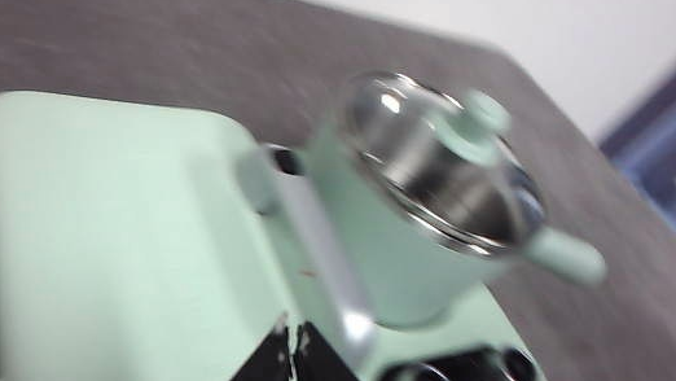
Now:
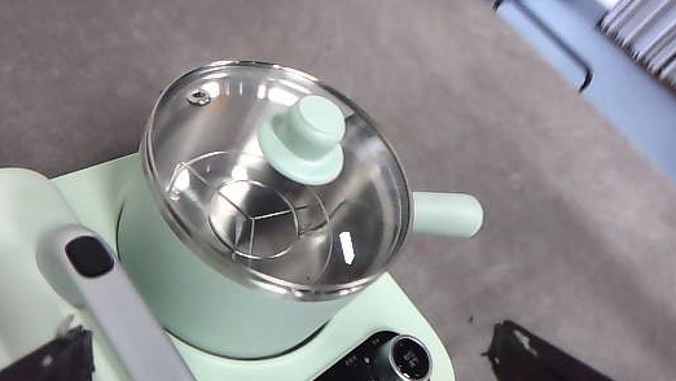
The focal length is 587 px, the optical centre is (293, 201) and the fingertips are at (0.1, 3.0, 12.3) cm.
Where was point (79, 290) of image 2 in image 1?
[274, 183]
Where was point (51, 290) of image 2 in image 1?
[236, 197]
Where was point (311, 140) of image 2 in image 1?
[479, 122]
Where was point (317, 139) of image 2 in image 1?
[483, 123]
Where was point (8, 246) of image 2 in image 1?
[212, 157]
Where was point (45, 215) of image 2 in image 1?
[242, 148]
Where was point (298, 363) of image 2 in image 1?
[414, 342]
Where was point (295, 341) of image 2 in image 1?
[419, 314]
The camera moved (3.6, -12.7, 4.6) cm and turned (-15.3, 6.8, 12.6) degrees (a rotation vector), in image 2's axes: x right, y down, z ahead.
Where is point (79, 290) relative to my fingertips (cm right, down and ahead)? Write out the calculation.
In image 1: (274, 183)
Lens distortion: small
Without the rotation = (274, 183) rotated by (15.3, -6.8, -12.6) degrees = (180, 34)
Shift in y = 34 - 290 = -256 px
Pixels from centre = 34 - 201 = -167 px
Depth = (focal length * move down - pixels from centre * move ahead) / shift = (587 * (-12.7) - (-167) * 4.6) / (-256) = (-7454.9 - (-768.2)) / (-256) = -6686.7 / (-256) = 26.1 cm
Right of the camera = (x - centre x) * depth / focal length = (79 - 293) * 26.1 / 587 = -9.5 cm
Down from the camera = (y - centre y) * depth / focal length = (290 - 201) * 26.1 / 587 = 4.0 cm
Offset = (right, down, depth) - fingertips = (-9.5, 4.0, 26.1) - (0.1, 3.0, 12.3) = (-9.6, 1.0, 13.8) cm
Is that point where the fingertips would close? no
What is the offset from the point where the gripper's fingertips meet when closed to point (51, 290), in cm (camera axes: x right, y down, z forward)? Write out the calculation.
In image 1: (236, 197)
Lens distortion: small
Without the rotation = (236, 197) rotated by (15.3, -6.8, -12.6) degrees = (144, 57)
Shift in y = 57 - 290 = -233 px
Pixels from centre = 57 - 201 = -144 px
Depth = (focal length * move down - pixels from centre * move ahead) / shift = (587 * (-12.7) - (-144) * 4.6) / (-233) = (-7454.9 - (-662.4)) / (-233) = -6792.5 / (-233) = 29.2 cm
Right of the camera = (x - centre x) * depth / focal length = (51 - 293) * 29.2 / 587 = -12.0 cm
Down from the camera = (y - centre y) * depth / focal length = (290 - 201) * 29.2 / 587 = 4.4 cm
Offset = (right, down, depth) - fingertips = (-12.0, 4.4, 29.2) - (0.1, 3.0, 12.3) = (-12.1, 1.4, 16.9) cm
Is that point where the fingertips would close? no
